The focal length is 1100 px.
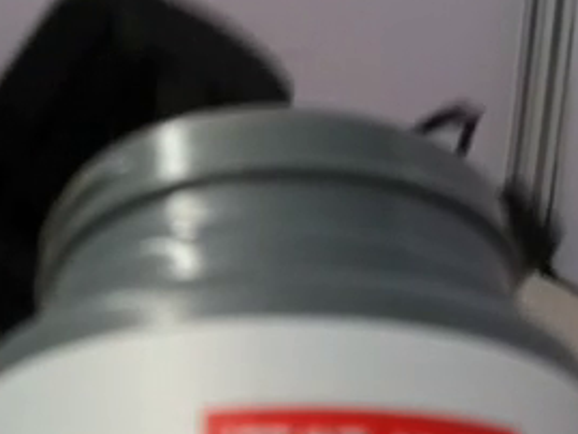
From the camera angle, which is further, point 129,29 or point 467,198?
point 129,29

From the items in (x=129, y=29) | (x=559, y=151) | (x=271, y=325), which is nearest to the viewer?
(x=271, y=325)

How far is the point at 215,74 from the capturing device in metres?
0.291

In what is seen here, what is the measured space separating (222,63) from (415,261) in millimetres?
230

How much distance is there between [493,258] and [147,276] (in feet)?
0.090

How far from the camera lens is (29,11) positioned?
0.741 m

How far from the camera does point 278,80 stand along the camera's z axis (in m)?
0.315

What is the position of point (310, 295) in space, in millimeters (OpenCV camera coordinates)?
(1, 5, 66)

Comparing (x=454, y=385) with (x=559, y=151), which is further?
(x=559, y=151)

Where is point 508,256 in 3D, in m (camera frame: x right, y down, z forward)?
(0.018, 0.003, 0.088)

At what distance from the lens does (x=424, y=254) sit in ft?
0.250

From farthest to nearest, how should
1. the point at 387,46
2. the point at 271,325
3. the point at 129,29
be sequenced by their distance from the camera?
the point at 387,46 > the point at 129,29 > the point at 271,325

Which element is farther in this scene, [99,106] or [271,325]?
[99,106]

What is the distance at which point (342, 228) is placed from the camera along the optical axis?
0.244 ft

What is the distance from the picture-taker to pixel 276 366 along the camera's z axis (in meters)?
0.062

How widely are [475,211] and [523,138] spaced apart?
893 millimetres

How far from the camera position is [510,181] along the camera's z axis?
967mm

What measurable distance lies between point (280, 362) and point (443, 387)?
10 millimetres

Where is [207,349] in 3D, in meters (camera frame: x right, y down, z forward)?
(-0.005, 0.008, 0.063)

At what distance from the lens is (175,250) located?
0.240 feet

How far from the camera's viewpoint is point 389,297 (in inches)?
2.63
